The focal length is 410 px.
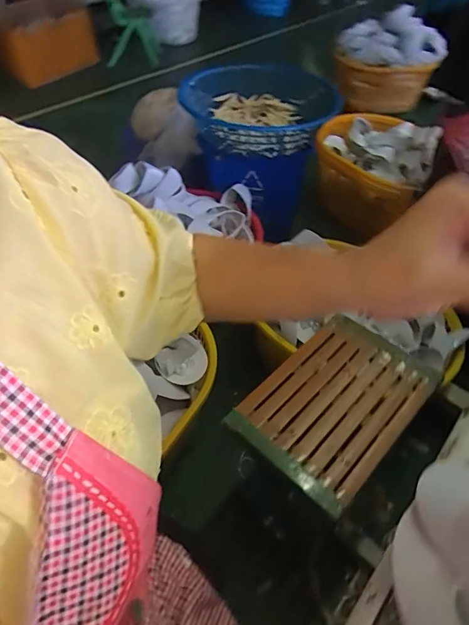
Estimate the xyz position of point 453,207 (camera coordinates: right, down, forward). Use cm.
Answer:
(10.5, -5.0, 19.7)

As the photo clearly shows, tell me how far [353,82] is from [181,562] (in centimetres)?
232.1

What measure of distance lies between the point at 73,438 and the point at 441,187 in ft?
0.731

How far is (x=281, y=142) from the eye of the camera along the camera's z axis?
4.068 feet

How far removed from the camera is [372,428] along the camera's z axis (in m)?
0.702

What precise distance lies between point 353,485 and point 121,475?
1.696ft

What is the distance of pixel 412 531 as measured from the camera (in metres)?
0.341

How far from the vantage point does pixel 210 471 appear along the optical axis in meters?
1.126

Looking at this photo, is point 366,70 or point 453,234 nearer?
point 453,234

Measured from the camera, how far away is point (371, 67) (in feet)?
6.796

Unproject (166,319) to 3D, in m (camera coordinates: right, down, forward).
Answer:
(-0.053, 0.006, 0.321)

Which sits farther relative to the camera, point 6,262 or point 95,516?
point 95,516

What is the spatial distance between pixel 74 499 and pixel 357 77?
94.40 inches

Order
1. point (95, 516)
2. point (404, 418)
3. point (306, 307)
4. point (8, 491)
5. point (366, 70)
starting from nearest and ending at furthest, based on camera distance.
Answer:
point (8, 491), point (95, 516), point (306, 307), point (404, 418), point (366, 70)

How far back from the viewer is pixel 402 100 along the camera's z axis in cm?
219.4

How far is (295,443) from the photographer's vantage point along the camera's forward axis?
2.235 ft

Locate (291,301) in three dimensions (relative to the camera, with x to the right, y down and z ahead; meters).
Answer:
(0.041, -0.008, 0.299)

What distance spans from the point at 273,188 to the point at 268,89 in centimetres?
33.6

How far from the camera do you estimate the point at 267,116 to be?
4.642 ft

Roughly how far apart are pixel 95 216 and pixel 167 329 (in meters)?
0.109

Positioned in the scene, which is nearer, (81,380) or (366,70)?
(81,380)

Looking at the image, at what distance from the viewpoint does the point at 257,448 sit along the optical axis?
0.677 m

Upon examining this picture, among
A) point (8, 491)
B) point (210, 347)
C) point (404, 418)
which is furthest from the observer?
point (210, 347)
